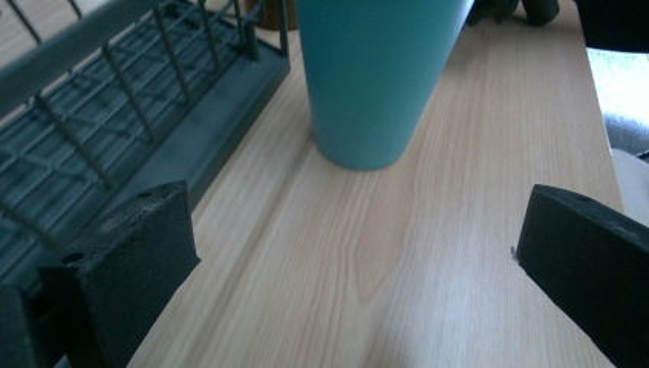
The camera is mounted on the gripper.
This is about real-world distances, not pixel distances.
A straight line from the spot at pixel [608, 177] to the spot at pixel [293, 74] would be 217 mm long.
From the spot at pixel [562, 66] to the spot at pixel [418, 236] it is 209 mm.
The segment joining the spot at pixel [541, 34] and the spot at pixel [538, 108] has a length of 107 mm.
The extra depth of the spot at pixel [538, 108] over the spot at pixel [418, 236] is 61 mm.
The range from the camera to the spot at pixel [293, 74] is 251 mm.
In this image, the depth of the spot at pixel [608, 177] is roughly 199 mm.
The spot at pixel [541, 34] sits 293 mm from the camera.
